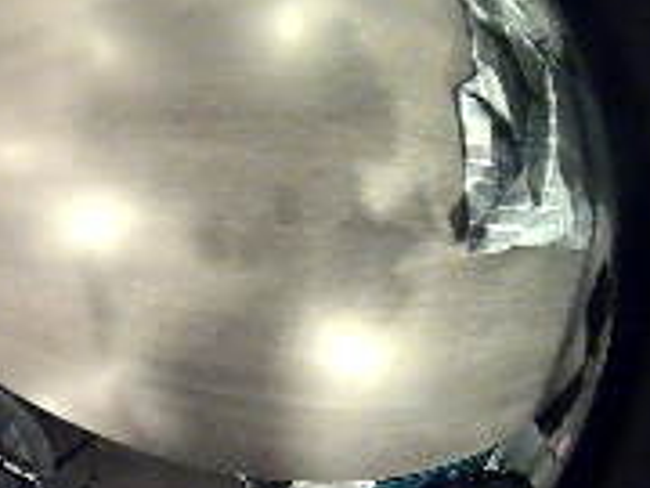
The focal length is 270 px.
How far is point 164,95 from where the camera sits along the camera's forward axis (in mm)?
151

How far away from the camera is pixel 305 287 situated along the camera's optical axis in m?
0.199

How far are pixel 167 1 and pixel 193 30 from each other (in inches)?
1.44

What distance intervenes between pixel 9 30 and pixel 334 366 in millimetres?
430

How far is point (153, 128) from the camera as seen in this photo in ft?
0.499

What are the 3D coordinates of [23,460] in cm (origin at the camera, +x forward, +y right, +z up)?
(45.5, -104.0, -103.6)

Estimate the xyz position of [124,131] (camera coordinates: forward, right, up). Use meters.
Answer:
(0.146, -0.128, 0.084)

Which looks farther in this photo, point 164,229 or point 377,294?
point 377,294

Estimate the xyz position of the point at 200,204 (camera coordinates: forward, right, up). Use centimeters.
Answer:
(17.0, -7.9, 2.7)

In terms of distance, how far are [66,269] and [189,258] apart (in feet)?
0.357

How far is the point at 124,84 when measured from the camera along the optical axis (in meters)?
0.141

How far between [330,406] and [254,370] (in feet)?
0.245

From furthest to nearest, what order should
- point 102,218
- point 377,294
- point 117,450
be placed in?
1. point 117,450
2. point 377,294
3. point 102,218

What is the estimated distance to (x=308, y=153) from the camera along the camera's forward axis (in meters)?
0.186

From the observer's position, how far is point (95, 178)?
0.143 metres

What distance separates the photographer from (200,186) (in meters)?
0.168

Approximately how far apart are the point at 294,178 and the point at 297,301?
83mm

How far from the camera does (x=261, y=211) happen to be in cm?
18.2

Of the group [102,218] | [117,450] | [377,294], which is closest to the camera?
[102,218]

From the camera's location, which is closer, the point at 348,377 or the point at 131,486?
the point at 348,377

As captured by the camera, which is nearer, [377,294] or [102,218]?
[102,218]

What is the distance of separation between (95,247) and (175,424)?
0.580 feet

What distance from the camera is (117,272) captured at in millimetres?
158
